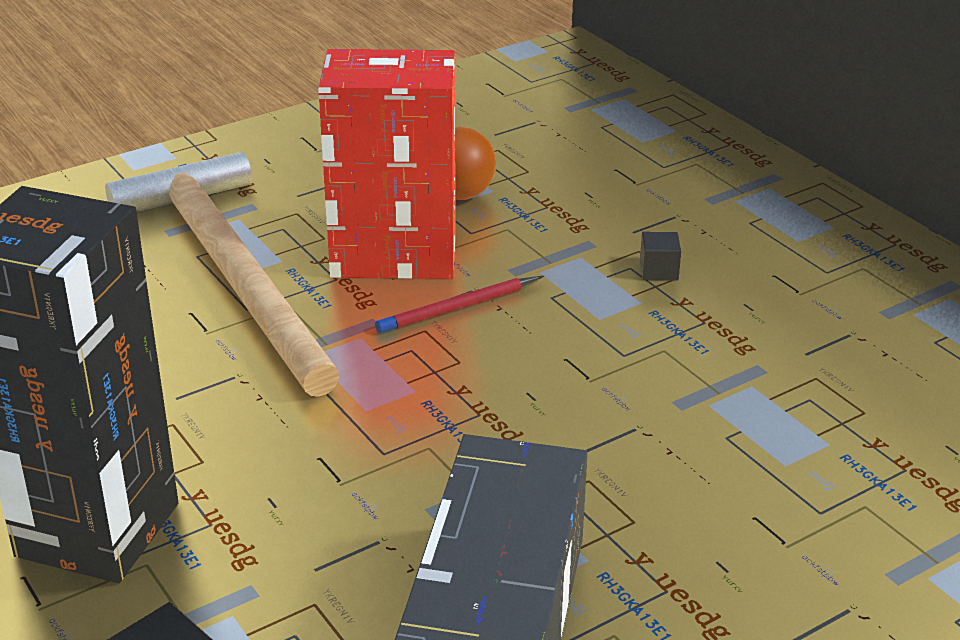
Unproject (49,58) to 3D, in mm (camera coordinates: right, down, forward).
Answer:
(-975, -592, 3431)

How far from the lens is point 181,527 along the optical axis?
34.75 inches

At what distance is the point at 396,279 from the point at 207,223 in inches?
5.79

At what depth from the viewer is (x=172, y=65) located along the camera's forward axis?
11.169ft

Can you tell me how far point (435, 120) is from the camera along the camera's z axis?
102.6cm

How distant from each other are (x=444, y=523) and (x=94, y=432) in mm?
187

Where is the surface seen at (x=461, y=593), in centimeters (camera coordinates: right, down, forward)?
(-0.9, 13.4, 74.3)

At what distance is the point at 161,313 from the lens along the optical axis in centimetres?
106.2

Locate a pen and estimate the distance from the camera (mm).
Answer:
(453, 304), 1060 mm

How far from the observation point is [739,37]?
127.5 cm

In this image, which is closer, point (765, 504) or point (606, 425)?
point (765, 504)

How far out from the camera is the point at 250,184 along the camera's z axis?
47.48 inches

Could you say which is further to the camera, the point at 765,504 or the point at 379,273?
the point at 379,273

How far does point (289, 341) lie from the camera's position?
0.995m

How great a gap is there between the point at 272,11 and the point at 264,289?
8.962ft

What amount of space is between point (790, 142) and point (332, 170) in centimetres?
42.2

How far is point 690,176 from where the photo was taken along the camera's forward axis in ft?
4.020

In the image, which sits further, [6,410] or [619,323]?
[619,323]
